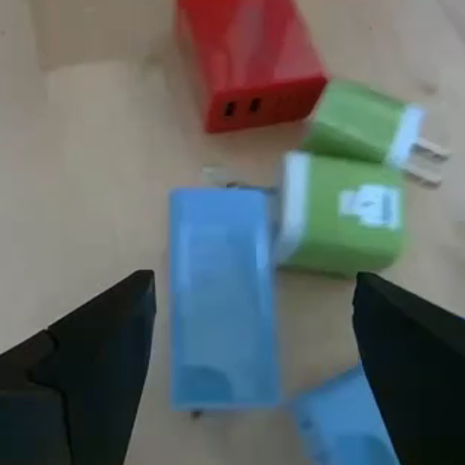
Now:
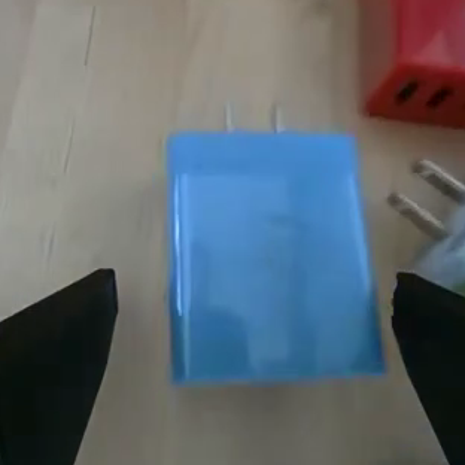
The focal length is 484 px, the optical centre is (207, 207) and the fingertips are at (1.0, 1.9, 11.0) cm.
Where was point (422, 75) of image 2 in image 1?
[235, 95]
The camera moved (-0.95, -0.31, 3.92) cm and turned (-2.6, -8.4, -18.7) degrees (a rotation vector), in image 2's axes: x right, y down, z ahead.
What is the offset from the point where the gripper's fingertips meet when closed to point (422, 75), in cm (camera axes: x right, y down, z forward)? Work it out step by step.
Match in image 1: (235, 95)
Lens distortion: small
Without the rotation = (235, 95) rotated by (2.6, 8.4, 18.7) degrees = (347, 96)
Disparity in x = 347 - 422 = -75 px
Pixels from centre = 347 - 207 = 140 px
Depth = (focal length * move right - pixels from centre * move ahead) / disparity = (484 * (-0.95) - 140 * 3.92) / (-75) = (-459.8 - 548.8) / (-75) = -1008.6 / (-75) = 13.4 cm
Right of the camera = (x - centre x) * depth / focal length = (422 - 207) * 13.4 / 484 = 6.0 cm
Down from the camera = (y - centre y) * depth / focal length = (75 - 207) * 13.4 / 484 = -3.7 cm
From the fingertips = (right, down, depth) - fingertips = (6.0, -3.7, 13.4) - (1.0, 1.9, 11.0) = (5.0, -5.6, 2.4) cm
Would the fingertips close on that exact spot? no
